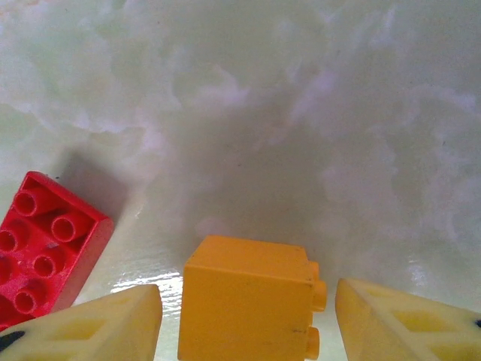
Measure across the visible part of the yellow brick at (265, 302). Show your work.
Actual size ≈ 4.3 cm
Opposite edges: (183, 297), (323, 307)
Apparent size = √((323 - 183)² + (307 - 297)²) = 140 px
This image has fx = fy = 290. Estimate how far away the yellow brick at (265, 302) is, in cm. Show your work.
Distance from the camera = focal length × actual size / apparent size = 290 × 4.3 / 140 = 8.9 cm
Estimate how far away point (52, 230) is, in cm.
10.0
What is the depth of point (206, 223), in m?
0.12
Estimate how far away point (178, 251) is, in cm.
11.9
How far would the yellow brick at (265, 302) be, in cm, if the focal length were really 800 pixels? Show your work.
Distance from the camera = focal length × actual size / apparent size = 800 × 4.3 / 140 = 24.6 cm
